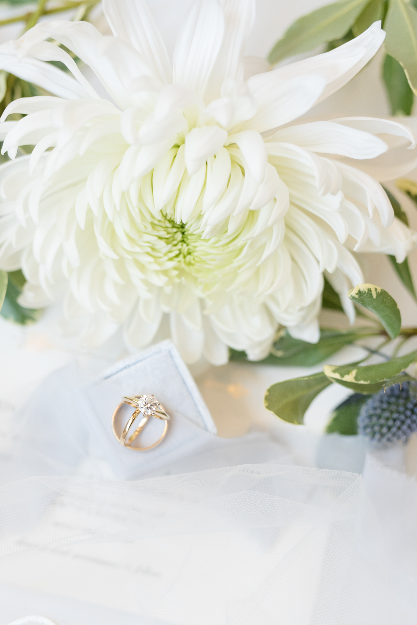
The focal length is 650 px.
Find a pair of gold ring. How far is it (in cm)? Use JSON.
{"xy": [146, 412], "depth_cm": 24.4}
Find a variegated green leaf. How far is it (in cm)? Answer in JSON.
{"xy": [294, 396], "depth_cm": 24.1}
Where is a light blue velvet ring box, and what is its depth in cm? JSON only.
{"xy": [167, 392], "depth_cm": 25.2}
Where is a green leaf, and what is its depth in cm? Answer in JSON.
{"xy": [305, 349], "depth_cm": 27.5}
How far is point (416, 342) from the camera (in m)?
0.280
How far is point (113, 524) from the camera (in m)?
0.228
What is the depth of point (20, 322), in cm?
27.9
